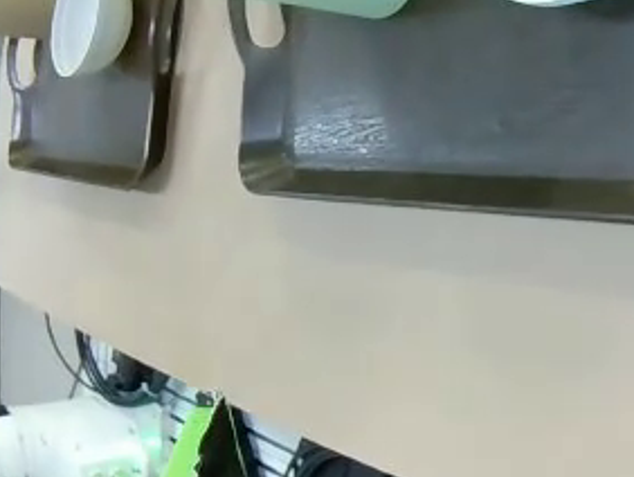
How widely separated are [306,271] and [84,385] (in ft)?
2.266

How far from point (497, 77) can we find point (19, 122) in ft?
2.406

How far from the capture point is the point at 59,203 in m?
0.893

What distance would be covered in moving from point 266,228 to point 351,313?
0.345 feet

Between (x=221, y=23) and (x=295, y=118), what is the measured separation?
13.9 cm

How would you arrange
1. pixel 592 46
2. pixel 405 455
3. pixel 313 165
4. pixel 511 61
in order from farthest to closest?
pixel 313 165, pixel 405 455, pixel 511 61, pixel 592 46

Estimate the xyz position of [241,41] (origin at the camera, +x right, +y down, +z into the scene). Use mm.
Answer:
(-54, -135, 556)

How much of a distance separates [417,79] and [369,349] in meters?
0.165

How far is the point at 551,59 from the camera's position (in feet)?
1.269

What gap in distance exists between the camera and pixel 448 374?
0.446 meters

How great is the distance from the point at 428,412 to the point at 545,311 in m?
0.102

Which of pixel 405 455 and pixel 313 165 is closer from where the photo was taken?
pixel 405 455

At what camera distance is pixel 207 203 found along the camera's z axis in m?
0.640

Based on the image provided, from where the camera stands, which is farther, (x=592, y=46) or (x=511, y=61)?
(x=511, y=61)

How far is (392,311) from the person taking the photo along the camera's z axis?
1.573 feet

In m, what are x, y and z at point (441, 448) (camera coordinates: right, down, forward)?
(0.068, 0.120, 0.450)

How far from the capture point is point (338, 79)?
51.2cm

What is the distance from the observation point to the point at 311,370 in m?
0.541

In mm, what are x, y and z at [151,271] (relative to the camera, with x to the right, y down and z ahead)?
(-146, 29, 714)

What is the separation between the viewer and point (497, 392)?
41.9cm

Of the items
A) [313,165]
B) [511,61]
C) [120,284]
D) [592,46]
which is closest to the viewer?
[592,46]

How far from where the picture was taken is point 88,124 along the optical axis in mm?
817
